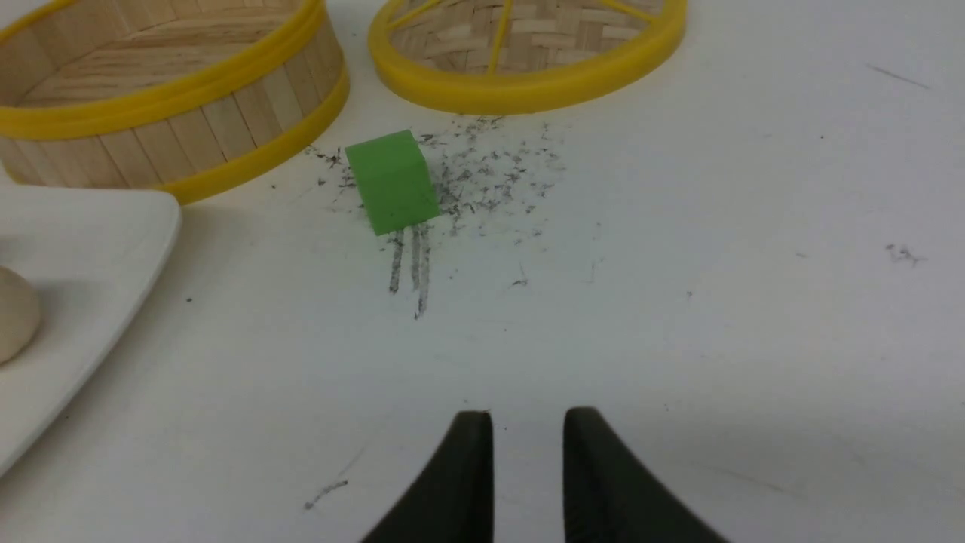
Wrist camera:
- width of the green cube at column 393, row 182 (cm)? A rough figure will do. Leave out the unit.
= 4
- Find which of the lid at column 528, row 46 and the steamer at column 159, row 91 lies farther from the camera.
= lid
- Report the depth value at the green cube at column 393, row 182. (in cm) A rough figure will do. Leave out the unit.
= 34
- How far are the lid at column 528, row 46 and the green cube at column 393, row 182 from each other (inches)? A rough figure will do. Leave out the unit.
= 6
